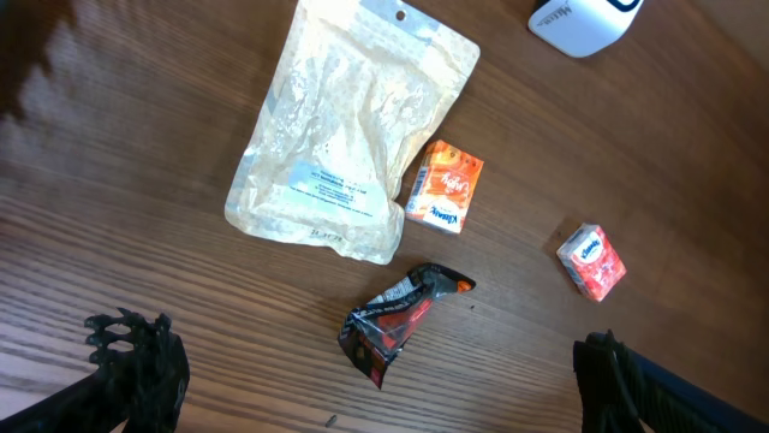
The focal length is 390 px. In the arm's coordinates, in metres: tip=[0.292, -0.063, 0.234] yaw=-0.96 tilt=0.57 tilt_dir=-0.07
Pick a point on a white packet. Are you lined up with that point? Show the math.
White packet: pixel (375, 67)
Where the gripper would land: (273, 248)
Gap right in the image ≈ 0.078 m
Gap up in the image ≈ 0.152 m
Image right, in the arm's axes = (cos(yaw), sin(yaw)) = (cos(-0.96), sin(-0.96)) = (0.574, -0.819)
Image up, in the arm's axes = (-sin(yaw), cos(yaw)) = (0.819, 0.574)
Move = gap right * image right + gap up * image up = 0.078 * (0.574, -0.819) + 0.152 * (0.819, 0.574) = (0.169, 0.023) m
New position = tip + move = (0.292, -0.063) + (0.169, 0.023) = (0.461, -0.040) m
Length of the move = sqrt(0.169^2 + 0.023^2) = 0.171 m
Lined up (within 0.02 m)? 0.171 >= 0.02, so no
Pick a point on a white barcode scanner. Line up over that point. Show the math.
White barcode scanner: pixel (580, 24)
Where the gripper would land: (273, 248)
Gap right in the image ≈ 0.291 m
Gap up in the image ≈ 0.222 m
Image right, in the arm's axes = (cos(yaw), sin(yaw)) = (cos(-0.96), sin(-0.96)) = (0.574, -0.819)
Image up, in the arm's axes = (-sin(yaw), cos(yaw)) = (0.819, 0.574)
Move = gap right * image right + gap up * image up = 0.291 * (0.574, -0.819) + 0.222 * (0.819, 0.574) = (0.349, -0.111) m
New position = tip + move = (0.292, -0.063) + (0.349, -0.111) = (0.641, -0.174) m
Length of the move = sqrt(0.349^2 + (-0.111)^2) = 0.366 m
Lined up before the move (within 0.02 m)? 0.366 >= 0.02, so no
